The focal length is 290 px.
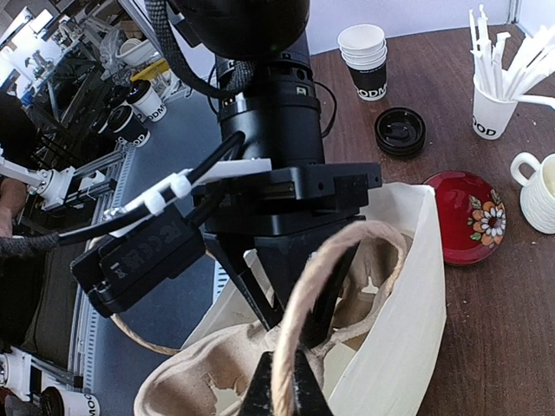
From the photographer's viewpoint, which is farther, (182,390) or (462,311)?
(462,311)

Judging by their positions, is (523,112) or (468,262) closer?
(468,262)

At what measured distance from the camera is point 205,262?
52.8 cm

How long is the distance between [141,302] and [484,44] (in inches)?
28.59

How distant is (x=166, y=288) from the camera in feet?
1.74

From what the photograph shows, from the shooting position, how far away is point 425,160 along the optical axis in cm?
46.7

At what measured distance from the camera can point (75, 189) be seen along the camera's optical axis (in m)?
0.83

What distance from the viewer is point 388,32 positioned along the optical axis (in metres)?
0.66

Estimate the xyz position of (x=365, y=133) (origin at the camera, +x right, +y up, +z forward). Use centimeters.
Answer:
(16.0, 13.7, 53.6)

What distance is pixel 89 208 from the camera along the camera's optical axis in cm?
80.0

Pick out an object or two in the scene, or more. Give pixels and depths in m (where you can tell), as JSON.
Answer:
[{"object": "straw-filled white cup", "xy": [494, 104], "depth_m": 0.355}, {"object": "cream mug", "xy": [542, 191]}]

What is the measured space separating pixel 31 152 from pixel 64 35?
1.98m

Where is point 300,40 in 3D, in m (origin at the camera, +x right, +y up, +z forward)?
(0.010, 0.088, 0.139)

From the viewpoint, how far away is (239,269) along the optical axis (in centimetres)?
16.5

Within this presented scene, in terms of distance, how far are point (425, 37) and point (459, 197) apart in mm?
468

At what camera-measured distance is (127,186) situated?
727mm

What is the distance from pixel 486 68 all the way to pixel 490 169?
18.4cm

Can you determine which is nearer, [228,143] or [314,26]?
[228,143]
